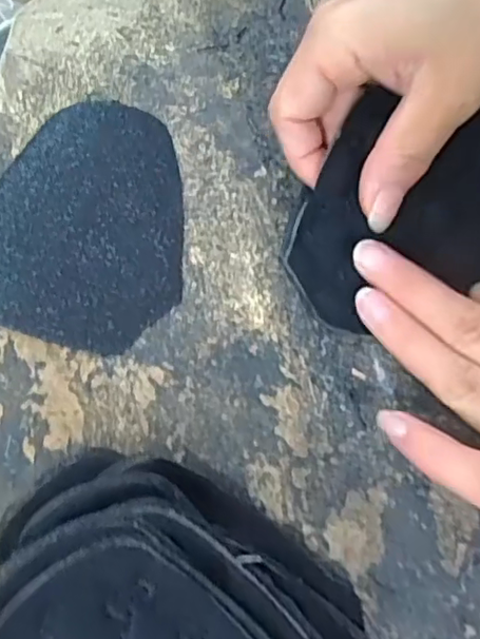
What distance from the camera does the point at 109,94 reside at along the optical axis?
0.254 metres

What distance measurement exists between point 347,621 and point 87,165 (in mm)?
183

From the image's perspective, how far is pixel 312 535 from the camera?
0.237m

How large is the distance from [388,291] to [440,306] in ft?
0.059

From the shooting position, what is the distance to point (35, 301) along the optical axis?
0.759 feet

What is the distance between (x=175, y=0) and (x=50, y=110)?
8.3cm

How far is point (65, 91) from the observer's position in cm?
25.1

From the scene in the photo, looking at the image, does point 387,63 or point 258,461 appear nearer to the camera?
point 387,63

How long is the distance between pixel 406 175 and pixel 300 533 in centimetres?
13.2

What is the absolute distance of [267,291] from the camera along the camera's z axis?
25.0 cm

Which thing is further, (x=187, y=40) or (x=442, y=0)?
(x=187, y=40)

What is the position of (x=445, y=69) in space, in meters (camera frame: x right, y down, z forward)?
(0.070, -0.086, 0.207)

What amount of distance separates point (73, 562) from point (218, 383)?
92 mm

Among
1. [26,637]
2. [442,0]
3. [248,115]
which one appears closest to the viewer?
[26,637]

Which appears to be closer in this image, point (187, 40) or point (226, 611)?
point (226, 611)

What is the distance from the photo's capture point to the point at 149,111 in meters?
0.257

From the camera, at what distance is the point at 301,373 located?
24.6 centimetres

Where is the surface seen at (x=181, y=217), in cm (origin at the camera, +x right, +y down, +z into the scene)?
(-2.4, -4.3, 24.8)

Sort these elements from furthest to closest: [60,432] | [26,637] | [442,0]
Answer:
[60,432], [442,0], [26,637]

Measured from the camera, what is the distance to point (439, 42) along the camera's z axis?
203mm

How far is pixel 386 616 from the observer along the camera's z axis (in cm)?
23.7

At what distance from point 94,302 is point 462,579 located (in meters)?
0.157

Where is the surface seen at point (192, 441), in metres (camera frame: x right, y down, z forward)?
(-0.019, 0.043, 0.237)
